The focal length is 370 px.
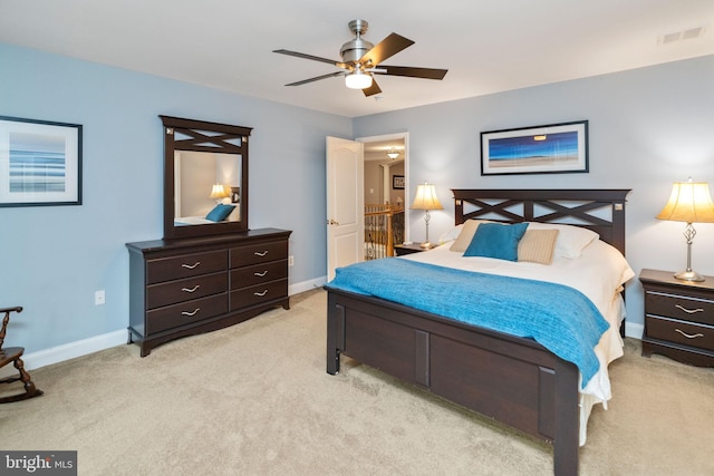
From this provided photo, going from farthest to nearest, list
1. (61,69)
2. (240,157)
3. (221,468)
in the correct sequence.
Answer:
(240,157) → (61,69) → (221,468)

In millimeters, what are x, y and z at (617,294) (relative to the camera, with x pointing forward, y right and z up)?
(3184, 2222, -485)

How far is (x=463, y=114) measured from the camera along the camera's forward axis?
14.5 feet

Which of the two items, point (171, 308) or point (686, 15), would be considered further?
point (171, 308)

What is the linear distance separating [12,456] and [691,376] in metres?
4.30

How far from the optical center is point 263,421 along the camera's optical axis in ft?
7.29

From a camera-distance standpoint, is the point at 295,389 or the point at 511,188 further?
the point at 511,188

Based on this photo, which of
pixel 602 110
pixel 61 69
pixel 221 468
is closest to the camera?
pixel 221 468

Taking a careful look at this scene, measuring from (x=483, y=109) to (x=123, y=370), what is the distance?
14.1 ft

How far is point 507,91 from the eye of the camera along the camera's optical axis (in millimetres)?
4078

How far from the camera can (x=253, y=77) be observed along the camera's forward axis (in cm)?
361

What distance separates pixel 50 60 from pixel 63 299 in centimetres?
190

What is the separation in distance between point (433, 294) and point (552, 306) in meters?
0.64

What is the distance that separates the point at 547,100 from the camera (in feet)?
12.6

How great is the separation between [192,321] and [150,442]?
4.84 feet

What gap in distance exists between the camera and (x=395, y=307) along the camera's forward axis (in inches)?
93.7

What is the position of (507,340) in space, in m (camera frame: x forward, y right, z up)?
(1.91, 0.77, -0.53)

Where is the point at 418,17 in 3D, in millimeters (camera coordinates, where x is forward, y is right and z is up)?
(2371, 393, 1404)

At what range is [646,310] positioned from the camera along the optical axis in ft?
9.91

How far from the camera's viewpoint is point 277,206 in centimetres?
467

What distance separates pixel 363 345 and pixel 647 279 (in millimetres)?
2369

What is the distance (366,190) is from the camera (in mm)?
11609
